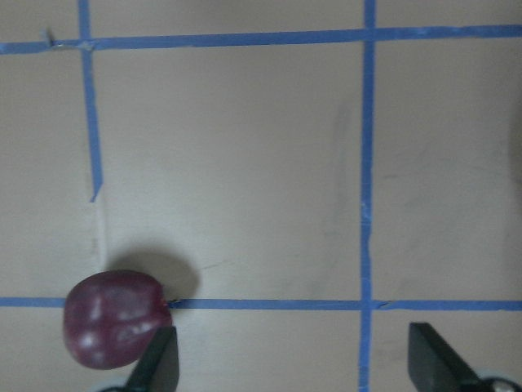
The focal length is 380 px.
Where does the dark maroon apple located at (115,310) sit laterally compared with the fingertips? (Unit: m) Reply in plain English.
The lateral move that lines the hand up with the dark maroon apple located at (115,310) is 0.132 m to the left.

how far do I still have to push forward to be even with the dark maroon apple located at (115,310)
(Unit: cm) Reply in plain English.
In the pointing direction, the distance still to close between the jaws and the dark maroon apple located at (115,310) is 14.2 cm.

